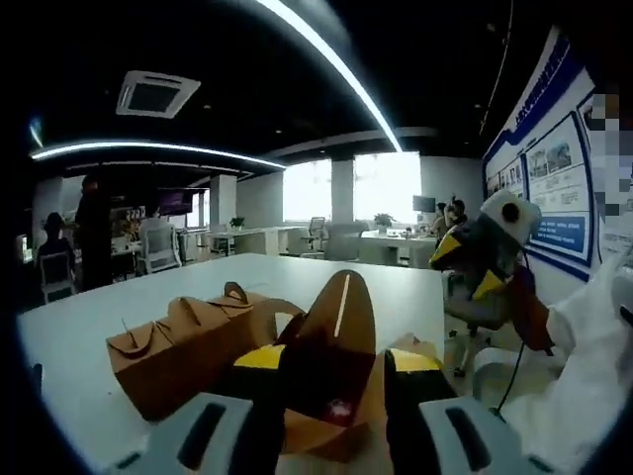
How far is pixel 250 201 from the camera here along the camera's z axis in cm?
569.8

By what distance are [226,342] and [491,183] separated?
4.318 meters

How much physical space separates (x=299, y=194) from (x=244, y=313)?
204.99 inches

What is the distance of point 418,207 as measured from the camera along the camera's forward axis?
368.8 cm

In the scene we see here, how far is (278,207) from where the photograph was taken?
5387 millimetres

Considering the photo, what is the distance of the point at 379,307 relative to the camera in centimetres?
50.4

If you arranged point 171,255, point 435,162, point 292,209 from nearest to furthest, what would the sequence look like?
1. point 171,255
2. point 435,162
3. point 292,209

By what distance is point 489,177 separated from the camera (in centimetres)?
295.4

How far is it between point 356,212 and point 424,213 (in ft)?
4.972

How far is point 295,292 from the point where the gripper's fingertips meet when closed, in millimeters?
501

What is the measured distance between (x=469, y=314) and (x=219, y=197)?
595.5cm

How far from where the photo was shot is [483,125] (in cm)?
230.7

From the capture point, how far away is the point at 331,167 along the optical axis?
4.701 meters

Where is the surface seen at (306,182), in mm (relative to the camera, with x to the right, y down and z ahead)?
(-653, -1811, 5064)

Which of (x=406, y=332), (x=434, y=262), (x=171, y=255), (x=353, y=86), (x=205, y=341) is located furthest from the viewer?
(x=171, y=255)

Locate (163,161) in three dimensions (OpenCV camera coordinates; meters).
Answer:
(-3.723, -2.040, 3.145)

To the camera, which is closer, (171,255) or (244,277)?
(244,277)

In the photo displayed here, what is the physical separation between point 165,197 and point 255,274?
103.97 inches

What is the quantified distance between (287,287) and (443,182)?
13.878ft

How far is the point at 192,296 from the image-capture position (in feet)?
1.733

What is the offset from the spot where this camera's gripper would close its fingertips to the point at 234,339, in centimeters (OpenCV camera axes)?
(-14.0, 7.6, 14.1)

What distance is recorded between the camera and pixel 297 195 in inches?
204.97

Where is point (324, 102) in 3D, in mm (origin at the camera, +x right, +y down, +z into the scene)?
(-103, -2236, 2490)

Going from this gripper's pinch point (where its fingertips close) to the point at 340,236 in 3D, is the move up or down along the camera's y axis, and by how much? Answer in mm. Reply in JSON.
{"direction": "up", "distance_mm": 256}

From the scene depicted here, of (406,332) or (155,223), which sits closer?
(406,332)

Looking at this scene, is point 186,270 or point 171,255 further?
point 171,255

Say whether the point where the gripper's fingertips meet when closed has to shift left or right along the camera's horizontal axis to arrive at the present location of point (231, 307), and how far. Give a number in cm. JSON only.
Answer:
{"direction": "left", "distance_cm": 15.5}
